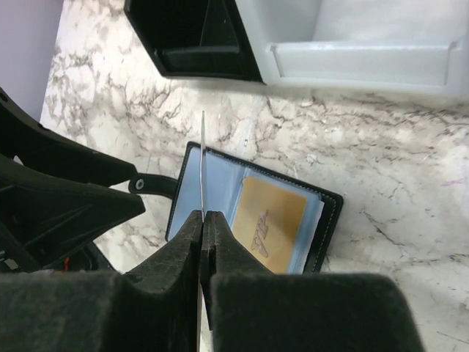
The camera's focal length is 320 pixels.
| end effector to the gold credit card axial (cm) | 4.7 |
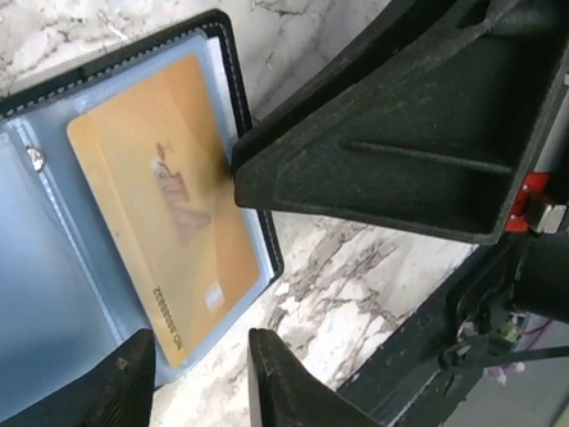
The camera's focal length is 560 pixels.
| end effector to the gold credit card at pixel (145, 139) axial (cm) | 5.0 |
